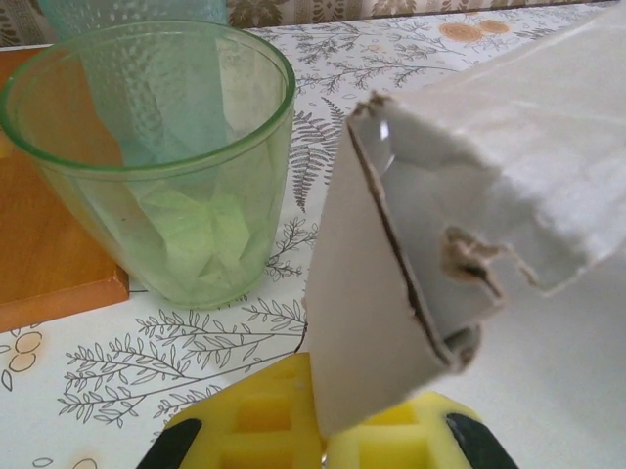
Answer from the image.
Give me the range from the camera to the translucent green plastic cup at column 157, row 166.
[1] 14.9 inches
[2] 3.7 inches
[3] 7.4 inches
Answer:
2
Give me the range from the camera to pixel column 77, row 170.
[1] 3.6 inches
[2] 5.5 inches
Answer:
1
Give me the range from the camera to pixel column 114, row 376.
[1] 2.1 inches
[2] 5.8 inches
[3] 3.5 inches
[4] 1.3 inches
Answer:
2
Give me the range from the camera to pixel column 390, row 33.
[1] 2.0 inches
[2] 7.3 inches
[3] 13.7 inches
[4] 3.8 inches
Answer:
3
